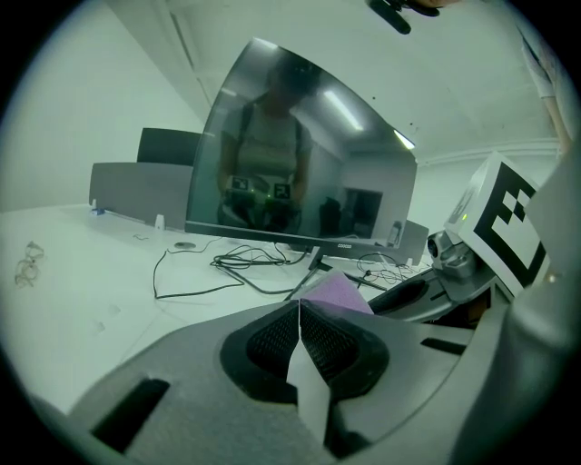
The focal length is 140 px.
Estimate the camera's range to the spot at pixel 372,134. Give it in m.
Maybe 0.263 m.

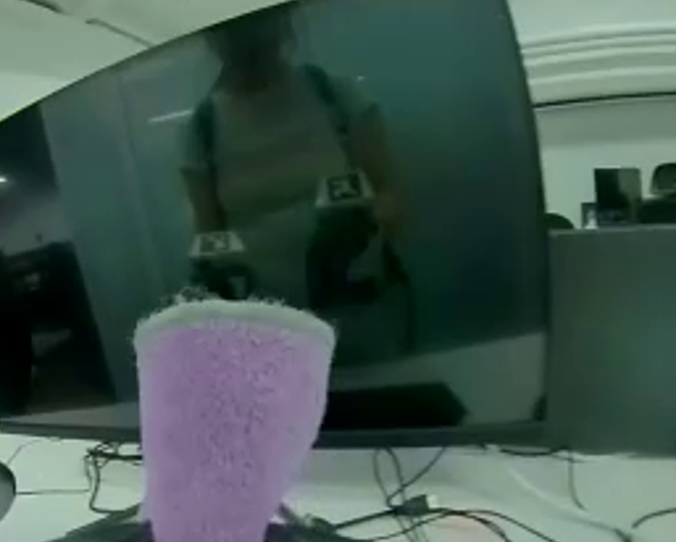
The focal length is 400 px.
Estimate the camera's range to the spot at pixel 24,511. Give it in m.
Maybe 0.341 m.

